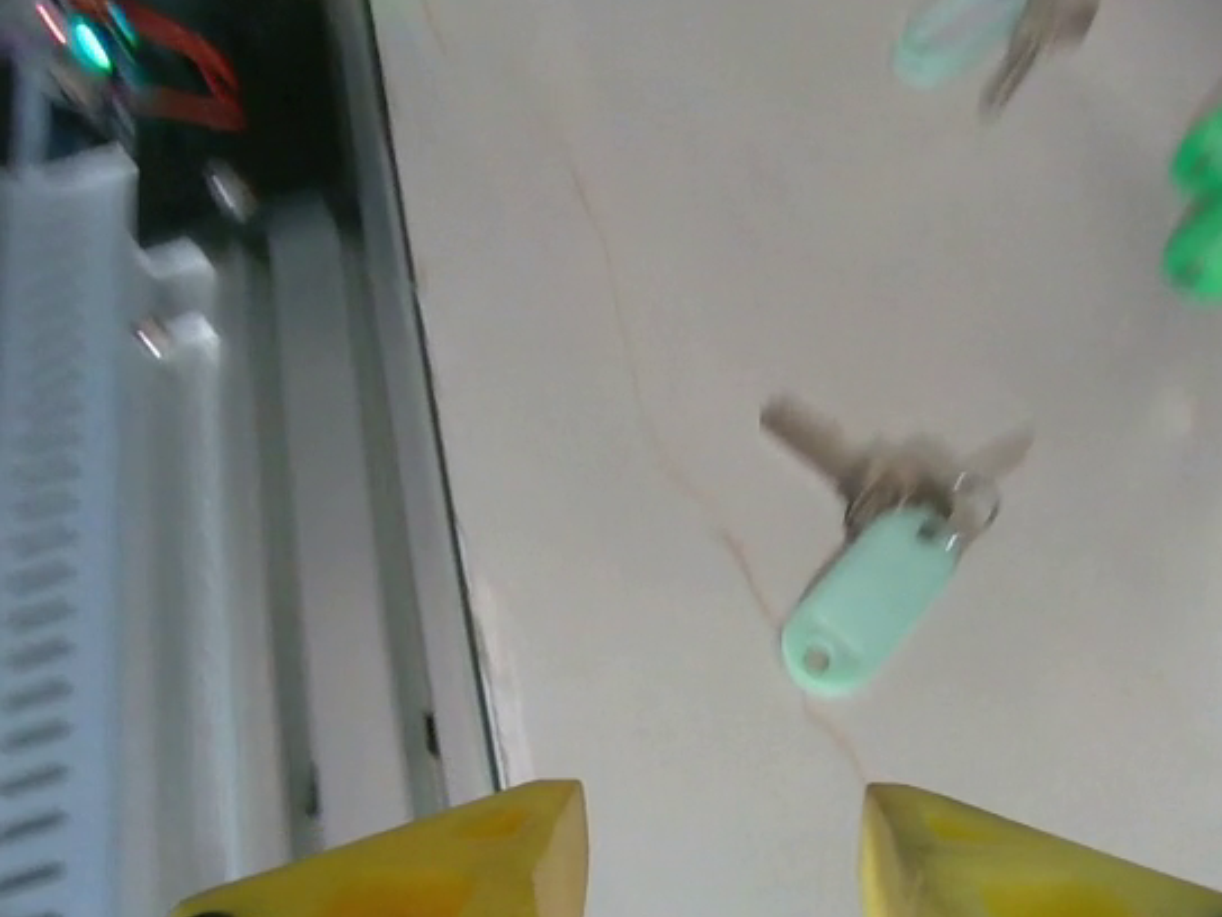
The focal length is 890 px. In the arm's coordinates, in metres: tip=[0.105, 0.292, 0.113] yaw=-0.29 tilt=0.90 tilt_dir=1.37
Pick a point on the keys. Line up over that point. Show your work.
Keys: at (881, 580)
Going straight down, the gripper lands at: (774, 865)
Gap right in the image ~ 0.025 m
Gap up in the image ~ 0.061 m
Image right, in the arm's axes = (cos(yaw), sin(yaw)) = (cos(-0.29), sin(-0.29)) = (0.958, -0.286)
Image up, in the arm's axes = (-sin(yaw), cos(yaw)) = (0.286, 0.958)
Move = gap right * image right + gap up * image up = 0.025 * (0.958, -0.286) + 0.061 * (0.286, 0.958) = (0.041, 0.051) m
Target = tip + move = (0.105, 0.292) + (0.041, 0.051) = (0.146, 0.343) m
Distance to move = sqrt(0.041**2 + 0.051**2) = 0.065 m
Lined up to begin with (within 0.02 m)? 0.065 >= 0.02, so no
